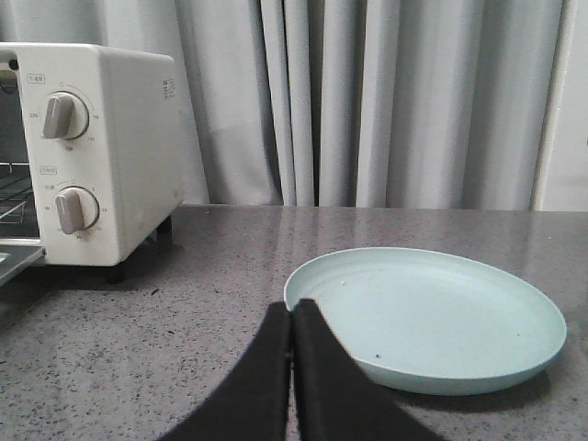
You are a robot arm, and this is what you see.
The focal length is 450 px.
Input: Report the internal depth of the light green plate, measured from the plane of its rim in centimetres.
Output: approx. 2.3 centimeters
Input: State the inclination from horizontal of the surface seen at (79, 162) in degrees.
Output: approx. 89 degrees
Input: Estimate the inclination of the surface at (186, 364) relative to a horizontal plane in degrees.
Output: approx. 0 degrees
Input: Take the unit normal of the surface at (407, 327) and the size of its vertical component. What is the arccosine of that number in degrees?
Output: approx. 1 degree
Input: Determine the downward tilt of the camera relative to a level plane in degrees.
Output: approx. 17 degrees
